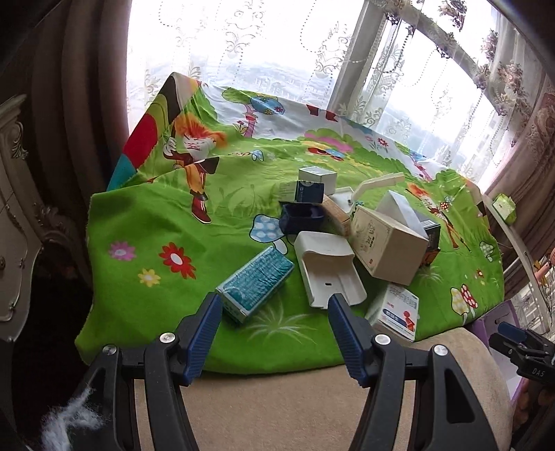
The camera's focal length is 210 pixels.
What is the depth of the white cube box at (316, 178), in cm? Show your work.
Real span: about 5.7 cm
Edges: (298, 173), (335, 184)
Apparent span = sqrt((335 - 298)^2 + (184 - 173)^2) = 39 px
Distance = focal length * real span / apparent span = 210 * 5.7 / 39 = 30.7 cm
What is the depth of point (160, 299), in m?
0.134
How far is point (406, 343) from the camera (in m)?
0.134
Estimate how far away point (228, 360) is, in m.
0.133
